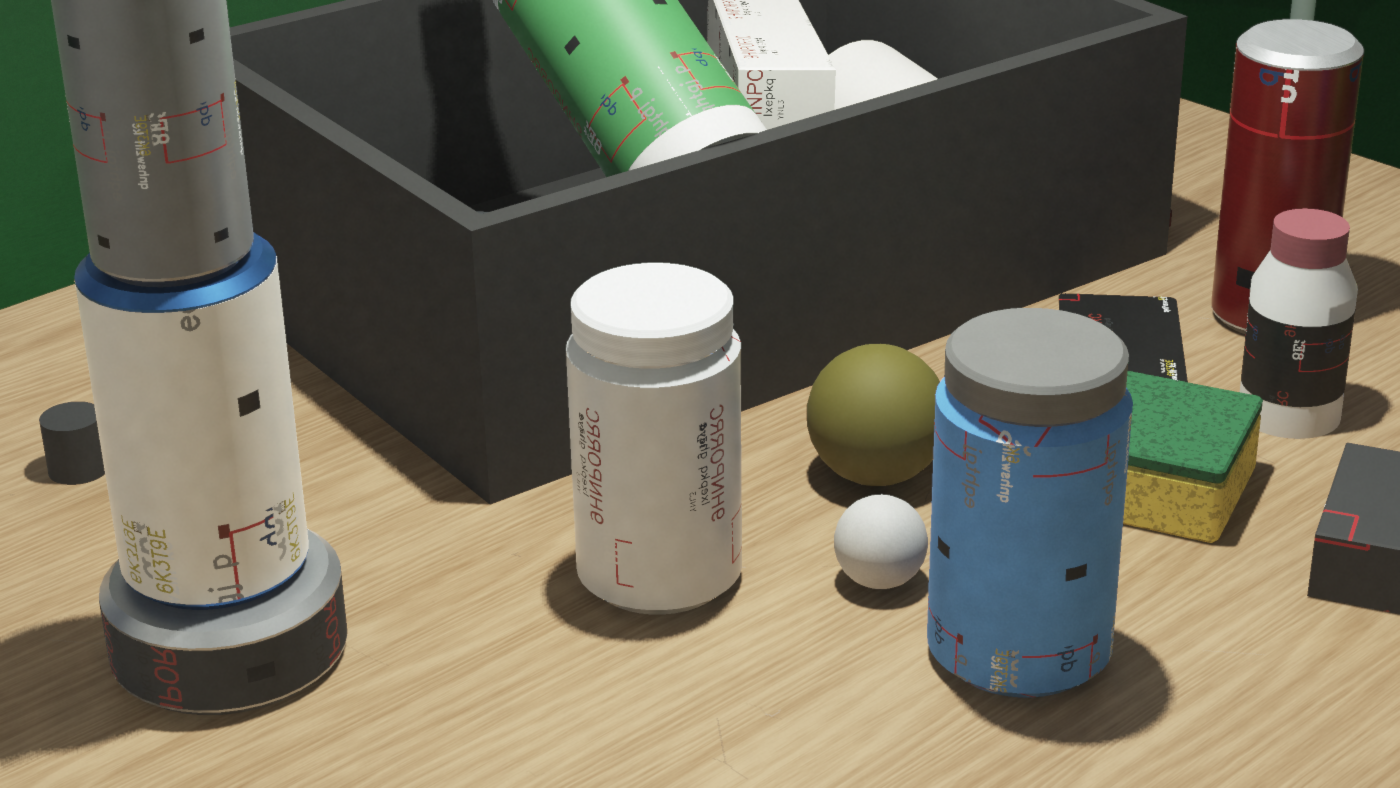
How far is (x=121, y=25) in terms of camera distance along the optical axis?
71.7 cm

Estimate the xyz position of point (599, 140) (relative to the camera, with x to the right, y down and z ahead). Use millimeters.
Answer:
(-42, -105, 978)

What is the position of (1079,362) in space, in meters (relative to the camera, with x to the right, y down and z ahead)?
(0.125, -0.010, 0.778)

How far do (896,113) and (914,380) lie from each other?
0.132 m

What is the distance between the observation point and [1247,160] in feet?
3.359

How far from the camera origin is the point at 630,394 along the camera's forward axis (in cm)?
82.4

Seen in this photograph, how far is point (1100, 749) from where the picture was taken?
799 millimetres

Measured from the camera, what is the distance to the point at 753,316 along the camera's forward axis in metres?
0.990

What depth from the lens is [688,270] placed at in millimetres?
857

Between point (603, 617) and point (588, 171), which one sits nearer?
point (603, 617)

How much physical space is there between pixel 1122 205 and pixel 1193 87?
2.376 metres

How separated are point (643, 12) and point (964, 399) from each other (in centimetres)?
27.9

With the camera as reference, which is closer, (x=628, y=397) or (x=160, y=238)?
(x=160, y=238)

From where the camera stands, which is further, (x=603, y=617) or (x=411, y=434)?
(x=411, y=434)

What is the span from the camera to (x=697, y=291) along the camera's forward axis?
2.761 ft

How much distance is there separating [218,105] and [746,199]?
0.277 m

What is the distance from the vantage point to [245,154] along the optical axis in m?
1.044
